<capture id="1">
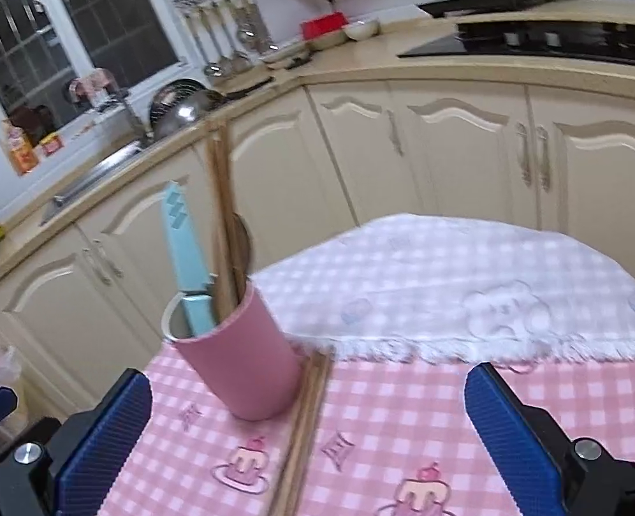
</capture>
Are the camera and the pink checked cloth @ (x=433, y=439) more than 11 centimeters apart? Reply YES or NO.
YES
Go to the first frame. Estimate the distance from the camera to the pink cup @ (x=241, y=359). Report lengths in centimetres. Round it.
29 centimeters
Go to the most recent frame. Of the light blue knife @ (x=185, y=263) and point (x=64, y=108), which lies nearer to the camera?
The light blue knife @ (x=185, y=263)
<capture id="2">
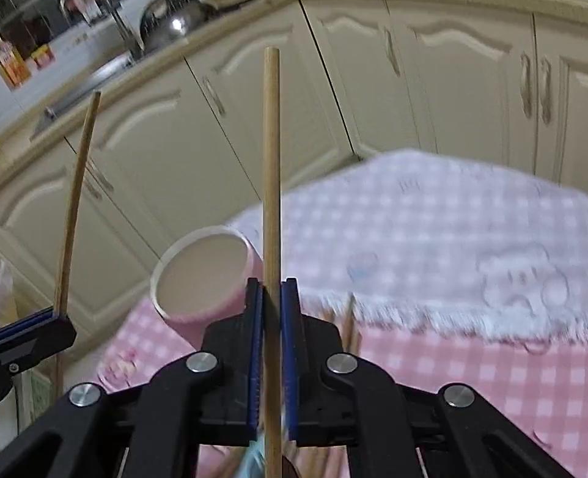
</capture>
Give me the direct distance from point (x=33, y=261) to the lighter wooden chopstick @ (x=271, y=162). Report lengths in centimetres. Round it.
127 centimeters
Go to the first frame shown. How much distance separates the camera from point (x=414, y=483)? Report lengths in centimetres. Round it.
24 centimeters
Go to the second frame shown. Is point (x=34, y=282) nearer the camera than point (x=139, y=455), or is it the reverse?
Point (x=139, y=455)
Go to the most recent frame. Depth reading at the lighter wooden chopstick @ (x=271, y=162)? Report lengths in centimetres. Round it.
13 centimeters
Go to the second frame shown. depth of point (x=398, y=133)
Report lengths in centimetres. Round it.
117 centimeters
